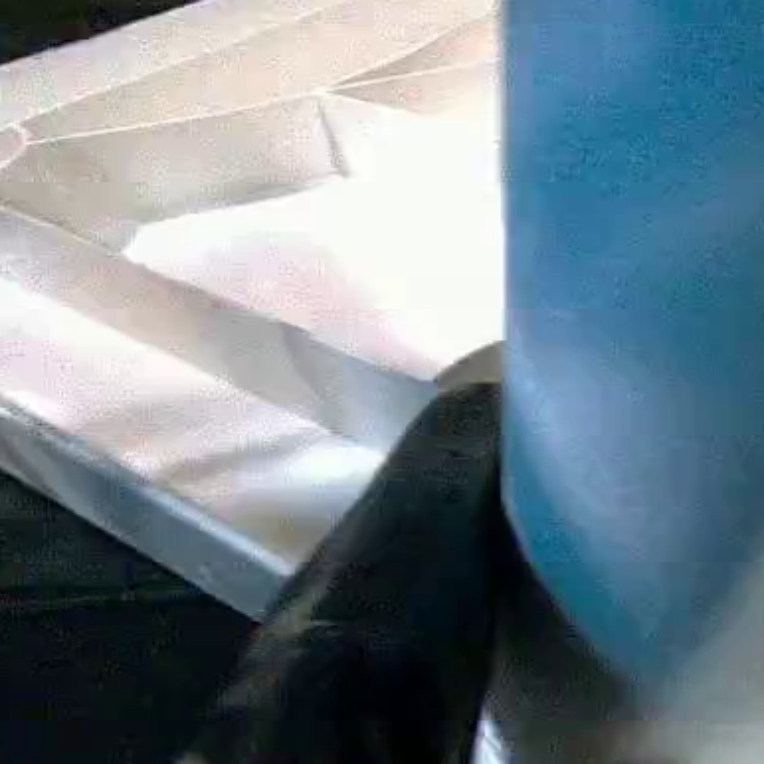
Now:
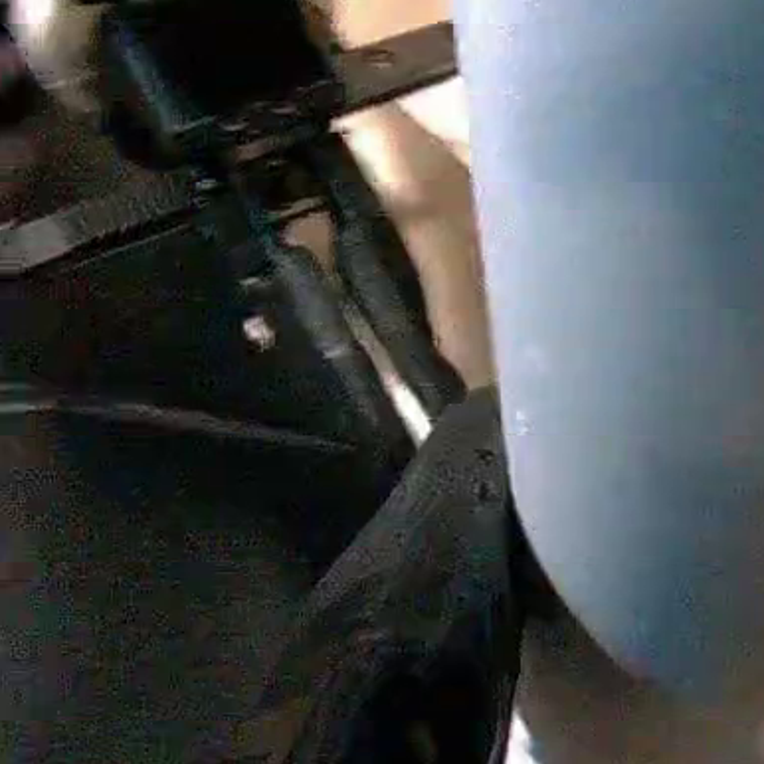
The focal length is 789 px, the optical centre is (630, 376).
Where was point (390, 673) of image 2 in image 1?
on the gripper
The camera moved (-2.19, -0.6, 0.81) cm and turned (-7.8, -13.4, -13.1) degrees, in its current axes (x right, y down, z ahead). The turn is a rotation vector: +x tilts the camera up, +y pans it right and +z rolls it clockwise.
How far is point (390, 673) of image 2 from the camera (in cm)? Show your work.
Match in image 1: it moves with the camera, so can't triangulate
Depth by eye ≈ 6.0 cm
